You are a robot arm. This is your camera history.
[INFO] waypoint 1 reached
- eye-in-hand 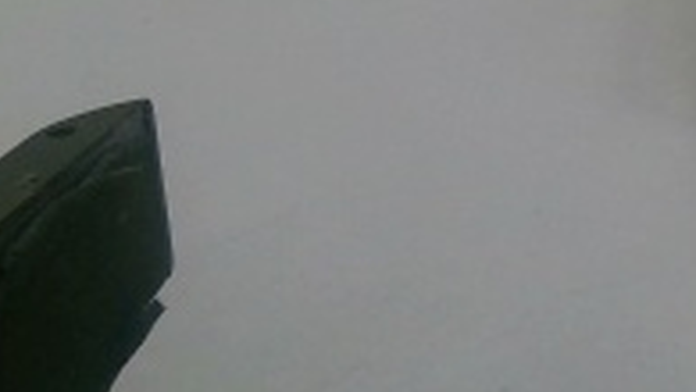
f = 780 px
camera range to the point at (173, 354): 16.0 cm
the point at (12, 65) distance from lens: 23.4 cm
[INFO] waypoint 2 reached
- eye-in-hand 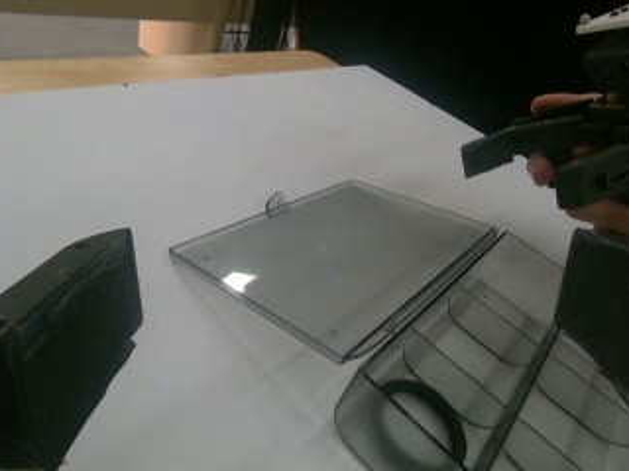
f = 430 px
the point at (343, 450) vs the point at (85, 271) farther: the point at (343, 450)
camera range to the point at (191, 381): 18.8 cm
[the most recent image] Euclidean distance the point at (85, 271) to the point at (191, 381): 13.7 cm
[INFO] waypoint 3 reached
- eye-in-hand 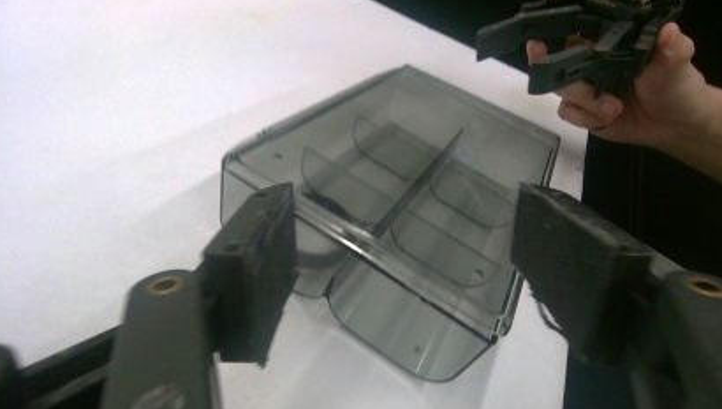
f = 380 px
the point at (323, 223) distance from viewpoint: 14.2 cm
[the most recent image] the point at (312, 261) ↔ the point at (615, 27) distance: 27.1 cm
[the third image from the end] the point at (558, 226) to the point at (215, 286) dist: 8.0 cm
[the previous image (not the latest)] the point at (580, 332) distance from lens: 8.2 cm
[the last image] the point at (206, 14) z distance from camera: 36.7 cm
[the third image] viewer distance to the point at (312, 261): 15.4 cm
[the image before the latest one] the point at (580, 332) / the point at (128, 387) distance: 16.7 cm
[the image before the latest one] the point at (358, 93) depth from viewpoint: 55.5 cm
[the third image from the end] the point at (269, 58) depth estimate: 23.9 cm
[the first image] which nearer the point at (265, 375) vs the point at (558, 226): the point at (265, 375)
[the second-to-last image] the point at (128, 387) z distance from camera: 17.8 cm
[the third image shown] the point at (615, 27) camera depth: 26.5 cm
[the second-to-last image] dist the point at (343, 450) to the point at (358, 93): 46.4 cm
